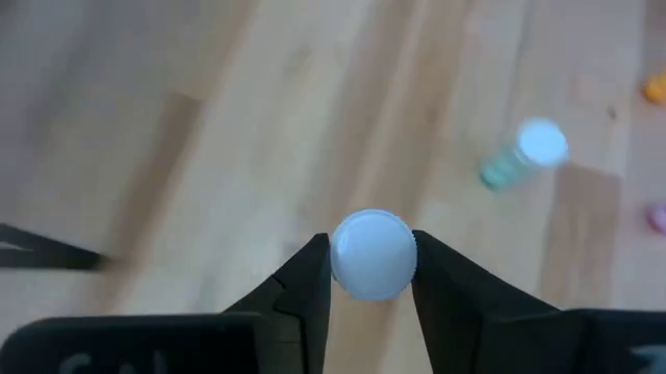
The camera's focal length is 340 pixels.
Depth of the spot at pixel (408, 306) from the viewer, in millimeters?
It's roughly 222 mm from the lens.

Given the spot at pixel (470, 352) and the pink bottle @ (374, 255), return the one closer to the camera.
That's the spot at pixel (470, 352).

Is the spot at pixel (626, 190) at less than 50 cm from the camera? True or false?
true

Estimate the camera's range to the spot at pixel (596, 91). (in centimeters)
That's 25.8 cm.

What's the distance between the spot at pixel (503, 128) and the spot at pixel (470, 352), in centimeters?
Estimated: 22.6 cm.

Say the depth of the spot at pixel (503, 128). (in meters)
Somewhere near 0.252 m.

